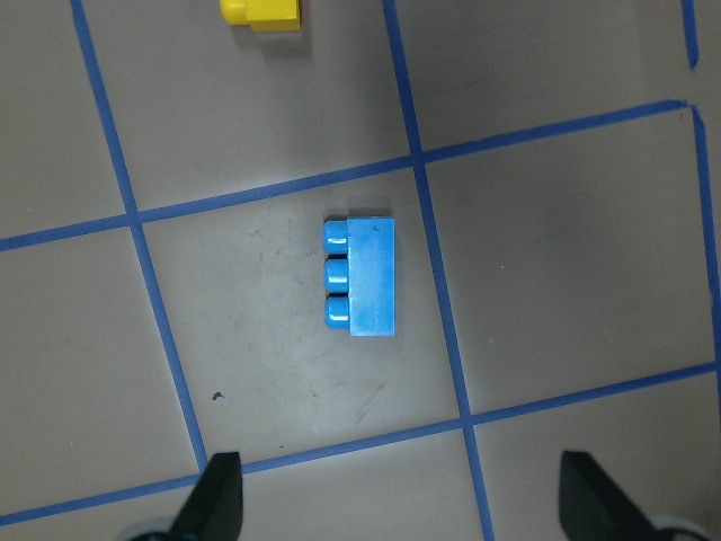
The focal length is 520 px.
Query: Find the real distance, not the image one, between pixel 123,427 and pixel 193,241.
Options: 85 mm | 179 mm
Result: 179 mm
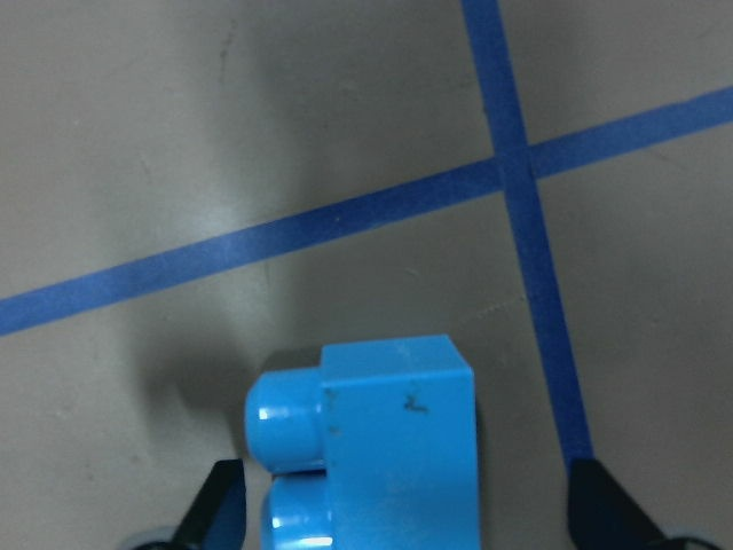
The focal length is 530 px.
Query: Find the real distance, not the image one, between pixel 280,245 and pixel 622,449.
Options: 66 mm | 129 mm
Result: 129 mm
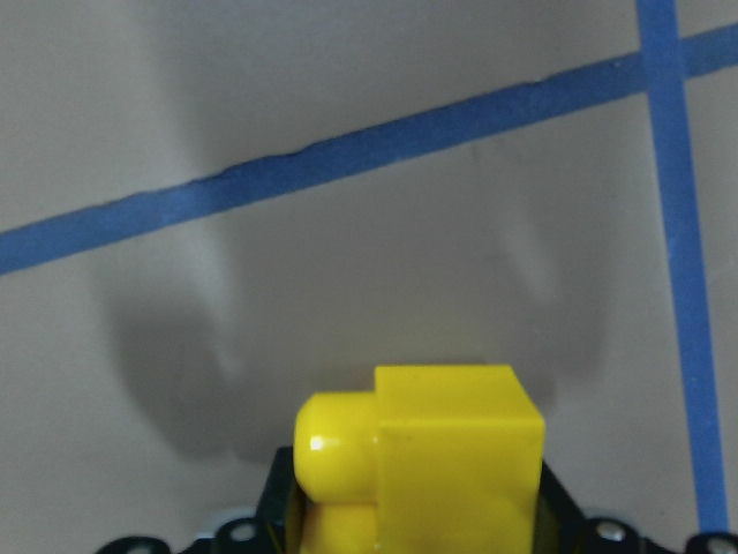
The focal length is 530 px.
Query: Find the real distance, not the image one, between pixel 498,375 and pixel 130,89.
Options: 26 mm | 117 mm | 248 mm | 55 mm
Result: 117 mm
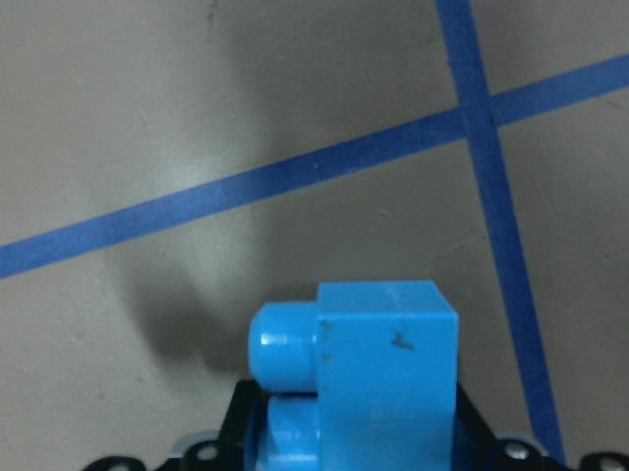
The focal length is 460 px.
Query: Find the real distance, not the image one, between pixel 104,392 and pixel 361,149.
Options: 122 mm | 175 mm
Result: 122 mm
